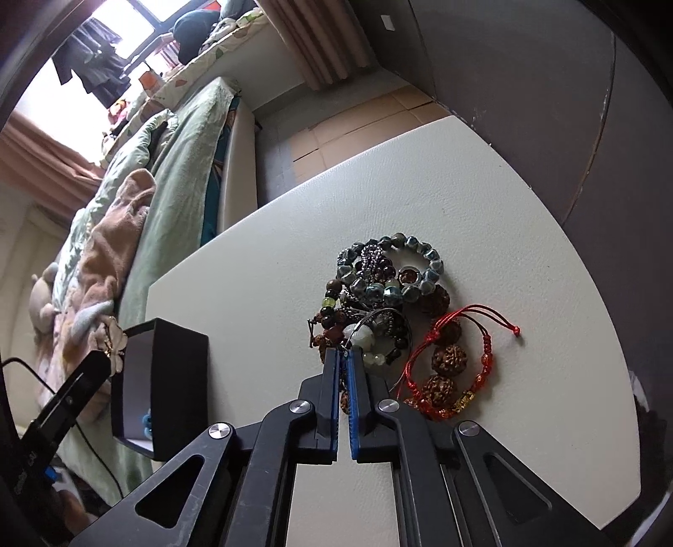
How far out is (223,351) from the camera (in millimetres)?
202

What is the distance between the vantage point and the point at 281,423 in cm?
7.0

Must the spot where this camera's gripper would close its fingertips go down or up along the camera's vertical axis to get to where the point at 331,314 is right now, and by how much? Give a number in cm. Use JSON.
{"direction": "up", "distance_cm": 2.3}

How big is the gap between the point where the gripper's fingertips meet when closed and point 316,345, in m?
0.027

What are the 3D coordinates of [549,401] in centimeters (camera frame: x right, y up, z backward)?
(11.4, -6.1, -9.7)

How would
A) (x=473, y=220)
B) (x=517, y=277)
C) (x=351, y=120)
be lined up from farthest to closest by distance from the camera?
(x=351, y=120) → (x=473, y=220) → (x=517, y=277)

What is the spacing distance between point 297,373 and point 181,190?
0.509 m

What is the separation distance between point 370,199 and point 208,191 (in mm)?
558

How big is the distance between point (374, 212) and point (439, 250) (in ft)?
0.196

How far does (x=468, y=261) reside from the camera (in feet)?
0.480

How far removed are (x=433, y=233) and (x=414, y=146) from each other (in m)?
0.094

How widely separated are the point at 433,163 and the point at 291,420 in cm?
20.1

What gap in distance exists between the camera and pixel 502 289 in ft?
0.431

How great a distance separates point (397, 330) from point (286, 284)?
0.321 feet

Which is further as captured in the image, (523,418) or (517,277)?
(517,277)

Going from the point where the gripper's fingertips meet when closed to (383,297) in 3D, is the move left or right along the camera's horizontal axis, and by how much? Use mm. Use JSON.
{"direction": "right", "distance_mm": 21}

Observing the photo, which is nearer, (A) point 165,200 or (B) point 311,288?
(B) point 311,288

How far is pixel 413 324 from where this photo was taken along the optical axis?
14.5cm

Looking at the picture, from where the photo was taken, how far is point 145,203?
1.433ft

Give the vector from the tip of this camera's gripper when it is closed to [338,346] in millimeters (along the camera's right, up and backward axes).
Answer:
(-2, 5, -12)

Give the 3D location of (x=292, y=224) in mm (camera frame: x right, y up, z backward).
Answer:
(-42, 58, -221)

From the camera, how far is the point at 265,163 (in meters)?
1.096

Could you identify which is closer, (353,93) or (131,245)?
(131,245)

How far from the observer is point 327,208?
0.688 ft

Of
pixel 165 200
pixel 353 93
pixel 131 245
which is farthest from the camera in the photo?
pixel 353 93

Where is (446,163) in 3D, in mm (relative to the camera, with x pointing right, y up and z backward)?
(84, 100, -177)

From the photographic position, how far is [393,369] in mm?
141
